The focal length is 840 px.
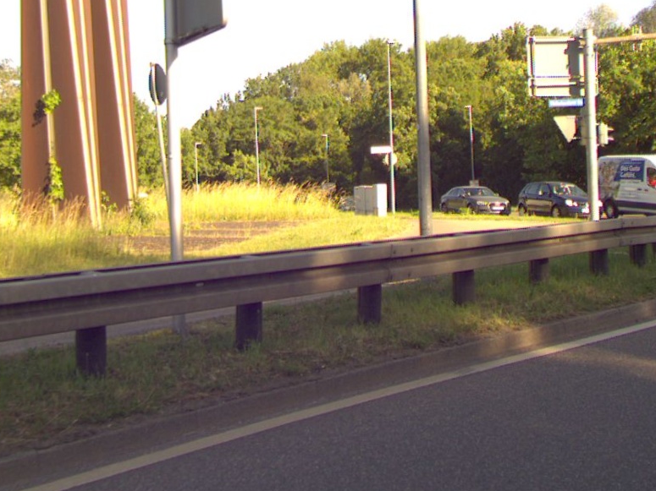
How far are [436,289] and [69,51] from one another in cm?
1204

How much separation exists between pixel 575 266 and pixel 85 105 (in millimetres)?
11617

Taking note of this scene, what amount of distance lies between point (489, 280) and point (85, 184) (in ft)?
38.0

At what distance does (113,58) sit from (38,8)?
2430 mm

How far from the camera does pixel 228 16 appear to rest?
5.93 metres

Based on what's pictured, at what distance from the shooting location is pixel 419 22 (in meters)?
9.48

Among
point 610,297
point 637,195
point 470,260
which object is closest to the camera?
point 470,260

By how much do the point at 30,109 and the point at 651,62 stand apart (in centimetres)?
4482

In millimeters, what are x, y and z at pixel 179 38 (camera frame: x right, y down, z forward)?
(-1213, -1619, 6638)

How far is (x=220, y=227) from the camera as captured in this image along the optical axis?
19.8 m

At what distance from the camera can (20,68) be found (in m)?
18.0

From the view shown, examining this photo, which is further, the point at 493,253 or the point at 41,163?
the point at 41,163

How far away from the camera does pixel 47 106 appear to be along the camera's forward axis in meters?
17.9

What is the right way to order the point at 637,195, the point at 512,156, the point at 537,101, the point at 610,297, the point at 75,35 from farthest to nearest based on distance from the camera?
the point at 512,156
the point at 537,101
the point at 637,195
the point at 75,35
the point at 610,297

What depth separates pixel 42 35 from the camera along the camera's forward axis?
704 inches

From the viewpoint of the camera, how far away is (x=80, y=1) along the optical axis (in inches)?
716

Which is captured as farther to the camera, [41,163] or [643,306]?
[41,163]

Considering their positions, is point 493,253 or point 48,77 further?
point 48,77

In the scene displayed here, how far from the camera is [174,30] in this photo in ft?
21.8

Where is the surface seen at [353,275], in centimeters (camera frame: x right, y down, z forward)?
(18, 20, 639)

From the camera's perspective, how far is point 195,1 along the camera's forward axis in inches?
258

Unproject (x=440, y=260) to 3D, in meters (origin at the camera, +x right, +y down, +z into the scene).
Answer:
(0.93, 0.11, 7.21)

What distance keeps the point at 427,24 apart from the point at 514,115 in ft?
183
